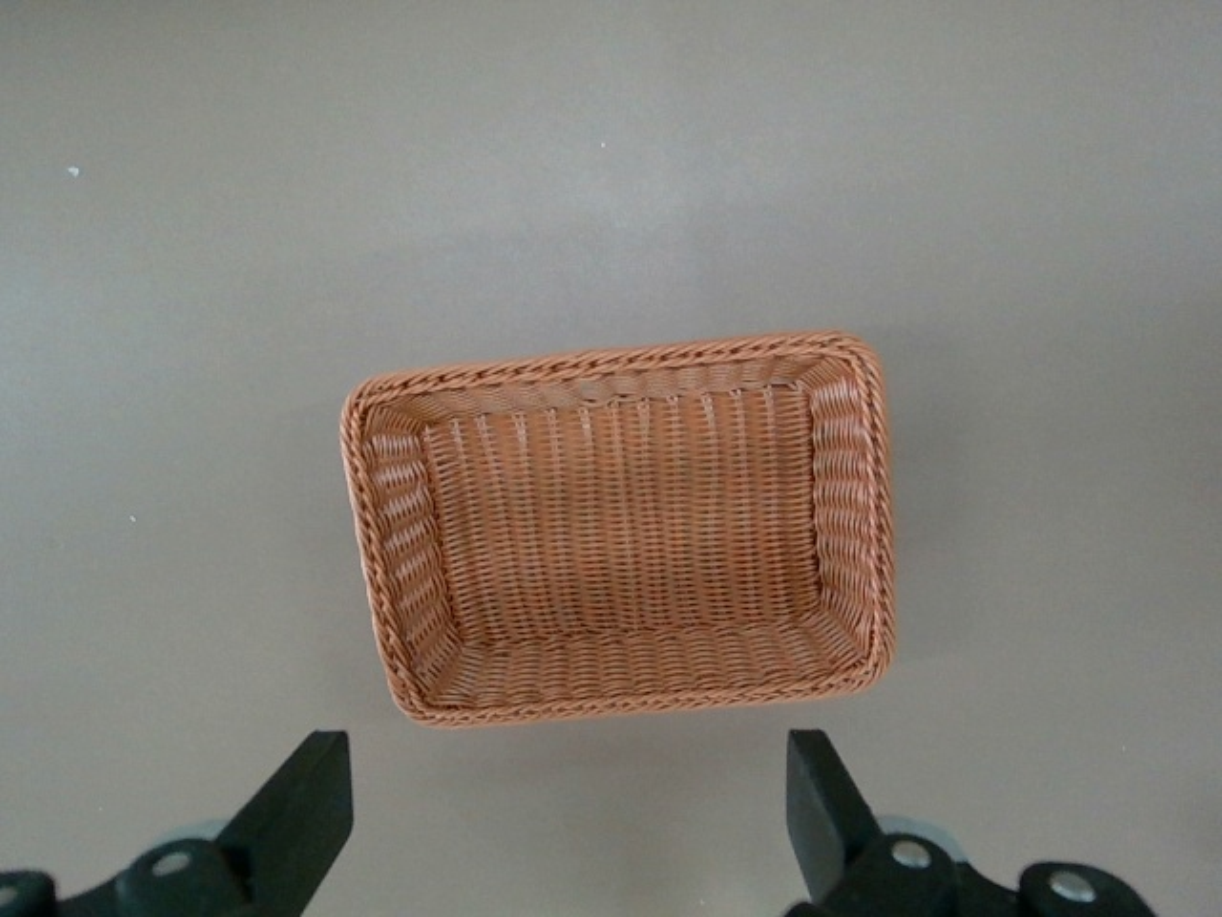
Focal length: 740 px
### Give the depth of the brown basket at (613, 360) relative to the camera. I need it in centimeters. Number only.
45.8

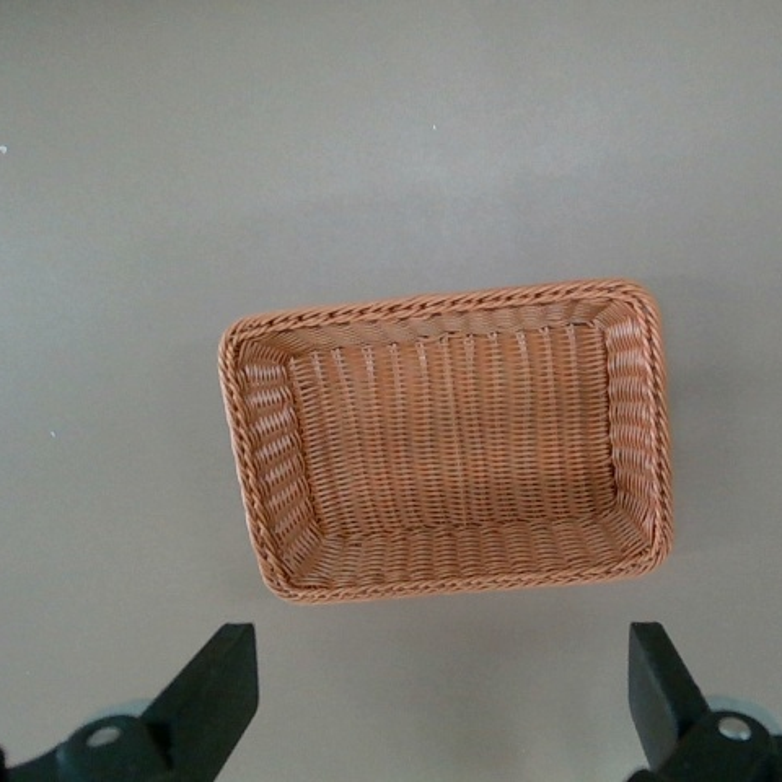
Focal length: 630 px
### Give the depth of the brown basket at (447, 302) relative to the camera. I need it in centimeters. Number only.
47.9

